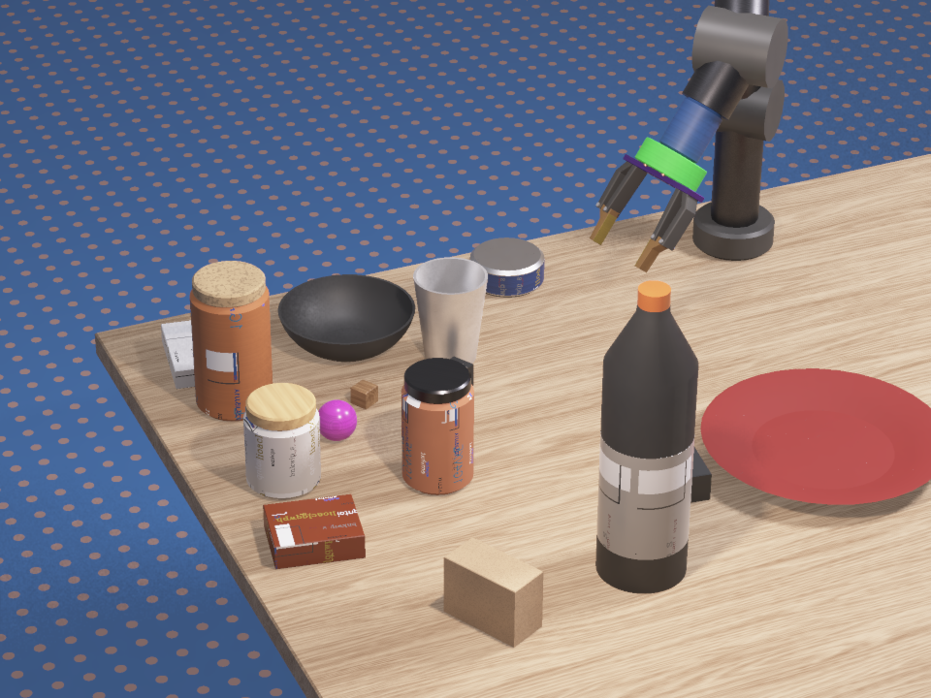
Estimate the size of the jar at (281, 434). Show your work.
True size ≈ 11.5 cm
Edge pixels: (280, 383), (283, 498)
Size in pixels = sqrt((283 - 280)^2 + (498 - 383)^2) = 115 px
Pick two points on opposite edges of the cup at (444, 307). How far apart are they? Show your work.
True size ≈ 7.1 cm
Edge pixels: (417, 305), (482, 312)
Size in pixels = sqrt((482 - 417)^2 + (312 - 305)^2) = 65 px
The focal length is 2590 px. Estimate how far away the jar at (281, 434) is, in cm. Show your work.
Distance = focal length * true size / size in pixels = 2590 * 11.5 / 115 = 259.0 cm
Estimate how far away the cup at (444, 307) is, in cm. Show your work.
Distance = focal length * true size / size in pixels = 2590 * 7.1 / 65 = 282.9 cm
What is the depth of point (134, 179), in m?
4.653
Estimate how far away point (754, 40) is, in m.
2.597
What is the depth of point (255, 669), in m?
3.464
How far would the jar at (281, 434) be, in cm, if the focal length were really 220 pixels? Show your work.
Distance = focal length * true size / size in pixels = 220 * 11.5 / 115 = 22.0 cm
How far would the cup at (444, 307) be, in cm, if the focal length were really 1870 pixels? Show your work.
Distance = focal length * true size / size in pixels = 1870 * 7.1 / 65 = 204.3 cm
